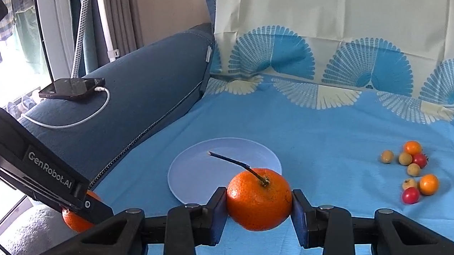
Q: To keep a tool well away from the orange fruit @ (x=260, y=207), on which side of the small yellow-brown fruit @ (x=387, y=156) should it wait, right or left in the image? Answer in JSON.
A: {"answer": "right"}
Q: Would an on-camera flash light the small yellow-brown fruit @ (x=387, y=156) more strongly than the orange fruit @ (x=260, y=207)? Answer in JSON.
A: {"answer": "no"}
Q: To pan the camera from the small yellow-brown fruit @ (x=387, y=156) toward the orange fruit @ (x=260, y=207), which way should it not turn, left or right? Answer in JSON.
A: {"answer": "right"}
